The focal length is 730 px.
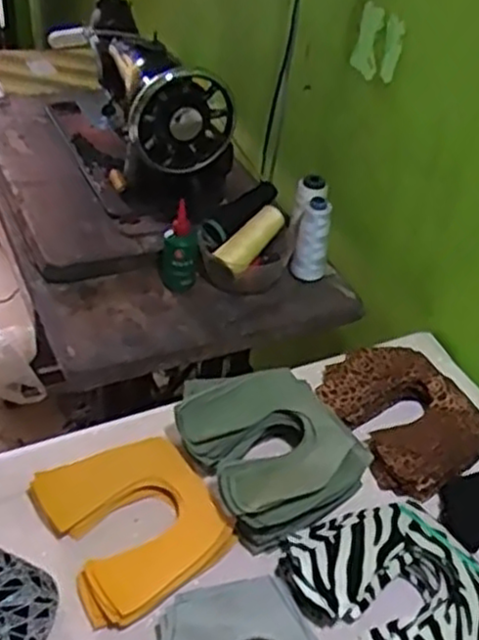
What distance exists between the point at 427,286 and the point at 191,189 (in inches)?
13.48

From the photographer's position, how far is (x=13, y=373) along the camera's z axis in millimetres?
1611

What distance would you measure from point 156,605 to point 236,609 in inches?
2.79

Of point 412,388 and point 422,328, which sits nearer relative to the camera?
point 412,388

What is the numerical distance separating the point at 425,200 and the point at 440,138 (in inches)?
3.03

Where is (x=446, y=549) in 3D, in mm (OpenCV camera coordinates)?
(177, 196, 620)

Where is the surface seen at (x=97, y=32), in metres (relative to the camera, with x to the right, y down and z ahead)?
(-0.209, -0.422, 1.092)

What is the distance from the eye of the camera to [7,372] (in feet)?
5.277

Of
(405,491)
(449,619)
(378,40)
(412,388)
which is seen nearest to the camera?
(449,619)

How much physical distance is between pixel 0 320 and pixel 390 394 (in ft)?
4.600

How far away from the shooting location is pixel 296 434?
2.334 ft

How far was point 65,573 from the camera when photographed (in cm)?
63.7

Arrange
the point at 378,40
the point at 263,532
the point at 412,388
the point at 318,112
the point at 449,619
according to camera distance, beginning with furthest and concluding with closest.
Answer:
the point at 318,112, the point at 378,40, the point at 412,388, the point at 263,532, the point at 449,619

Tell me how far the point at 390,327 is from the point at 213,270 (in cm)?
24.5

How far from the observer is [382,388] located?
0.785 m

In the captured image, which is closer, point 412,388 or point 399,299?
point 412,388

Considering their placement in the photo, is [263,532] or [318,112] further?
[318,112]

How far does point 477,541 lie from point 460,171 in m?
0.396

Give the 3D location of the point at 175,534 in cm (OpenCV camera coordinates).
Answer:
(-5.5, 18.6, 64.3)

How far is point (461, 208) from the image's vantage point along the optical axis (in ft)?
2.670

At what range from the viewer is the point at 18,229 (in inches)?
38.78

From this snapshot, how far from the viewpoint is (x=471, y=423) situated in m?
0.752

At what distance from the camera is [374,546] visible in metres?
0.615
